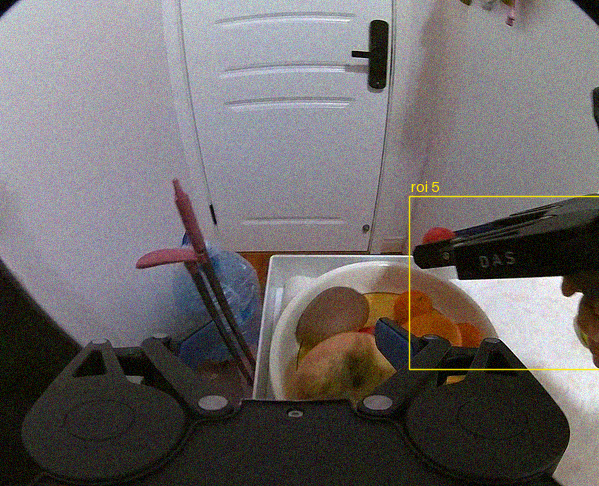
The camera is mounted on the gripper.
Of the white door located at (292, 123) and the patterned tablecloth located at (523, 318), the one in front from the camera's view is the patterned tablecloth.
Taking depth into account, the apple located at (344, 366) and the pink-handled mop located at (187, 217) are 28.3 cm apart.
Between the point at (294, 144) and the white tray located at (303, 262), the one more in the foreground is the white tray located at (303, 262).
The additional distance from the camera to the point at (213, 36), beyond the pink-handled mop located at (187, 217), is 38.3 cm.
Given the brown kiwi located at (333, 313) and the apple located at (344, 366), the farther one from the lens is the brown kiwi.
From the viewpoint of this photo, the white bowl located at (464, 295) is 23.5 cm away.
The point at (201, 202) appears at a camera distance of 122.6 cm.
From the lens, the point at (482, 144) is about 63.3 cm away.
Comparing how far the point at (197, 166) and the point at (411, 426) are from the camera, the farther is the point at (197, 166).
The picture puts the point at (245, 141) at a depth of 103.5 cm.
